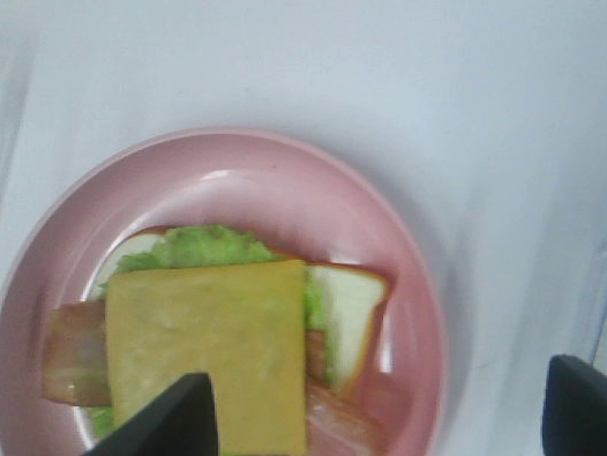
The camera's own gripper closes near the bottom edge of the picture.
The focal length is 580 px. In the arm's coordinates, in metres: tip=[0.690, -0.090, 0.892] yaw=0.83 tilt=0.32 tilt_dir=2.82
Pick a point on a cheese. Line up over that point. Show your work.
Cheese: pixel (227, 322)
Where the gripper would land: (413, 321)
Offset right in the image ~ -0.078 m
Offset up in the image ~ 0.001 m
Image right, in the arm's axes = (cos(yaw), sin(yaw)) = (cos(0.83), sin(0.83)) = (0.675, 0.738)
Image up, in the arm's axes = (-sin(yaw), cos(yaw)) = (-0.738, 0.675)
Move = offset right * image right + offset up * image up = -0.078 * (0.675, 0.738) + 0.001 * (-0.738, 0.675) = (-0.053, -0.057) m
New position = tip + move = (0.690, -0.090) + (-0.053, -0.057) = (0.637, -0.147) m
Distance to move = sqrt((-0.053)**2 + (-0.057)**2) = 0.078 m
Lined up before moving (within 0.02 m)? 0.078 >= 0.02, so no
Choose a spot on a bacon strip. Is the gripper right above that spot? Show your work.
Bacon strip: pixel (346, 453)
Where the gripper would land: (413, 321)
Offset right in the image ~ -0.026 m
Offset up in the image ~ -0.051 m
Image right, in the arm's axes = (cos(yaw), sin(yaw)) = (cos(0.83), sin(0.83)) = (0.675, 0.738)
Image up, in the arm's axes = (-sin(yaw), cos(yaw)) = (-0.738, 0.675)
Move = offset right * image right + offset up * image up = -0.026 * (0.675, 0.738) + (-0.051) * (-0.738, 0.675) = (0.020, -0.054) m
New position = tip + move = (0.690, -0.090) + (0.020, -0.054) = (0.710, -0.144) m
Distance to move = sqrt(0.020**2 + (-0.054)**2) = 0.058 m
Lined up (within 0.02 m)? 0.058 >= 0.02, so no
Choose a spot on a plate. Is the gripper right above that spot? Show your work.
Plate: pixel (269, 184)
Where the gripper would land: (413, 321)
Offset right in the image ~ -0.069 m
Offset up in the image ~ 0.061 m
Image right, in the arm's axes = (cos(yaw), sin(yaw)) = (cos(0.83), sin(0.83)) = (0.675, 0.738)
Image up, in the arm's axes = (-sin(yaw), cos(yaw)) = (-0.738, 0.675)
Move = offset right * image right + offset up * image up = -0.069 * (0.675, 0.738) + 0.061 * (-0.738, 0.675) = (-0.092, -0.010) m
New position = tip + move = (0.690, -0.090) + (-0.092, -0.010) = (0.598, -0.100) m
Distance to move = sqrt((-0.092)**2 + (-0.010)**2) = 0.093 m
Lined up (within 0.02 m)? 0.093 >= 0.02, so no
